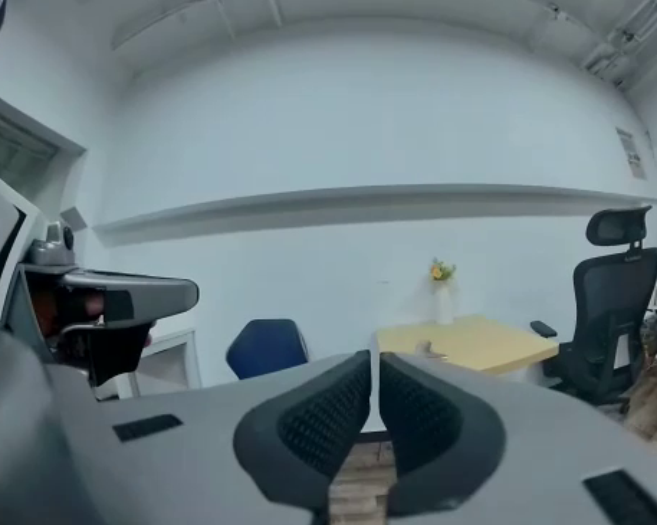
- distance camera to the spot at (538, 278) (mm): 1022
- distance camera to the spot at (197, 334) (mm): 1397
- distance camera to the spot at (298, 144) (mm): 1164
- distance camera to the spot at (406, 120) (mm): 1068
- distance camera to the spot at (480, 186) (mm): 1012
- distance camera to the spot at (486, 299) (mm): 1088
